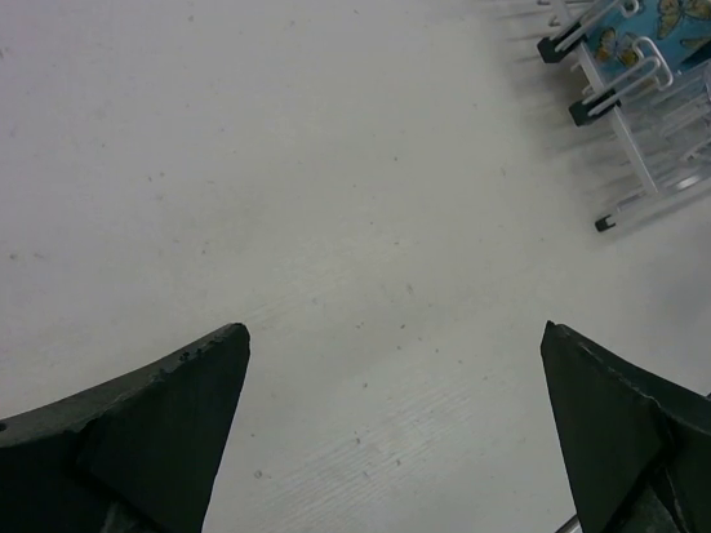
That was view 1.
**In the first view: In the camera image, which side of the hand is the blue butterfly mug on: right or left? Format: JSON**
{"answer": "right"}

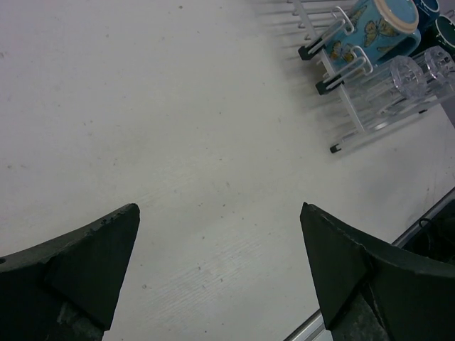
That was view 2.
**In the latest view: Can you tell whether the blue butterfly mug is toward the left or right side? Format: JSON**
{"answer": "right"}

